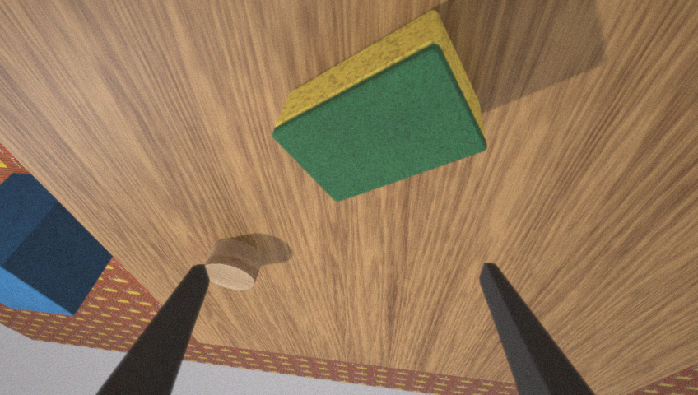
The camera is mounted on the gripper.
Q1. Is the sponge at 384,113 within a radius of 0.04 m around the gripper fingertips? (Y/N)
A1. N.

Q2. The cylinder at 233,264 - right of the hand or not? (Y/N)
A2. N.

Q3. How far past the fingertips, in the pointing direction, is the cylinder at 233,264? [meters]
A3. Approx. 0.142 m.

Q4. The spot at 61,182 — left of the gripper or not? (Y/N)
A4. Y.

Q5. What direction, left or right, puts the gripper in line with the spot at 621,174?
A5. Right.

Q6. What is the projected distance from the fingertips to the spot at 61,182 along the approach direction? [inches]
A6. Approx. 6.7 in.

